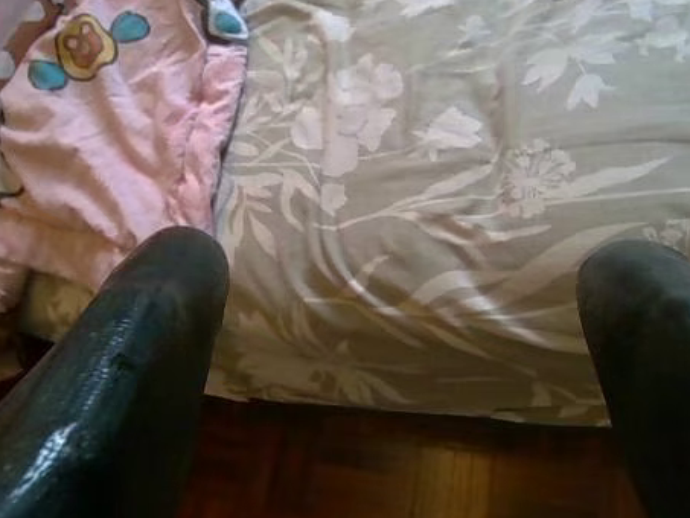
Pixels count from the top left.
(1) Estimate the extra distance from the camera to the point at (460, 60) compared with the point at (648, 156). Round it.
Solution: Around 10 cm
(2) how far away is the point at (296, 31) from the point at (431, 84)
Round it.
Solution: Around 18 cm
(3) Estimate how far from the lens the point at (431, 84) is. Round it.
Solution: Around 49 cm
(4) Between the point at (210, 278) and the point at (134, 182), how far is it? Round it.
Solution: Around 52 cm
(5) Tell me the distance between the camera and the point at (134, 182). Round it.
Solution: Around 58 cm
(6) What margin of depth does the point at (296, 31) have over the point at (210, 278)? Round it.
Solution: Around 50 cm
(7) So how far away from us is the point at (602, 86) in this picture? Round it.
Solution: Around 42 cm
